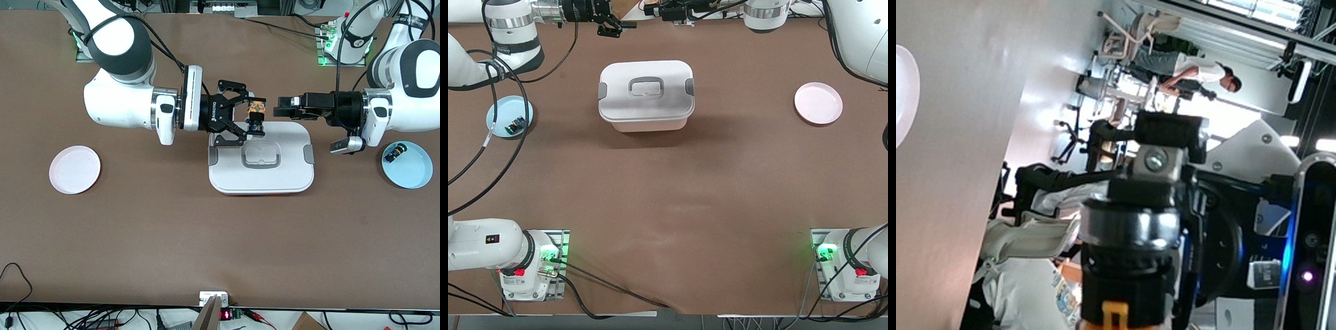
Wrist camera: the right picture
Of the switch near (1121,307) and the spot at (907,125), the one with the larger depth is the spot at (907,125).
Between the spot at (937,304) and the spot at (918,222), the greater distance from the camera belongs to the spot at (937,304).
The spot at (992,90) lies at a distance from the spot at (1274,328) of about 1118 mm.
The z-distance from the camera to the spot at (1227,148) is 341 mm.
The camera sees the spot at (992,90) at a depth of 1312 mm.
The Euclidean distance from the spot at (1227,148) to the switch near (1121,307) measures 154 mm.
